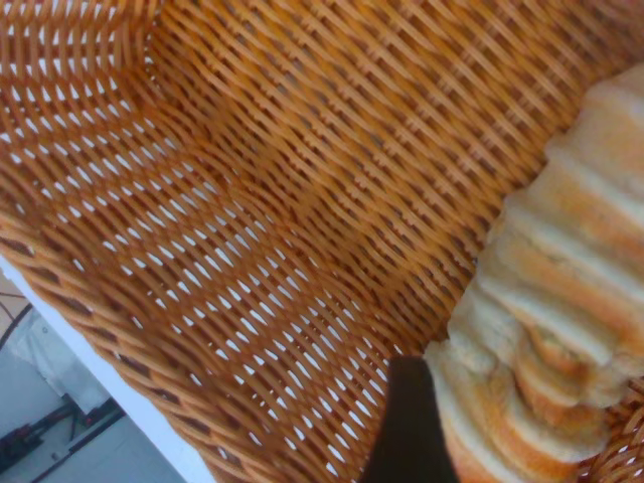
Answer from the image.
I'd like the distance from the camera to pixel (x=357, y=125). ~22.1 centimetres
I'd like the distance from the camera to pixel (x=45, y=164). ~19.7 centimetres
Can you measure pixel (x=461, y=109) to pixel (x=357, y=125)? ~3.7 centimetres
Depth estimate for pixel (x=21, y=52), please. ~20.6 centimetres
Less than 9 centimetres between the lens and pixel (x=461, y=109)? no
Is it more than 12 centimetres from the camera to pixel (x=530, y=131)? yes
